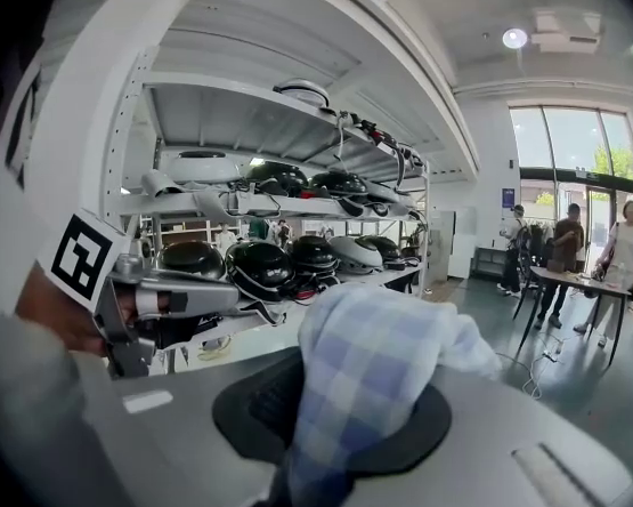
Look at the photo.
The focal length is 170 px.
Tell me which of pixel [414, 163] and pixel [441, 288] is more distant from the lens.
pixel [441, 288]
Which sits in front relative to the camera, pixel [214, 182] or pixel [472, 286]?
pixel [214, 182]
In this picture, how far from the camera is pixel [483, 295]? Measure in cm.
216
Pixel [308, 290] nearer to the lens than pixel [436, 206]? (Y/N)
Y.
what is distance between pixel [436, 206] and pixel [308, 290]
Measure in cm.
441
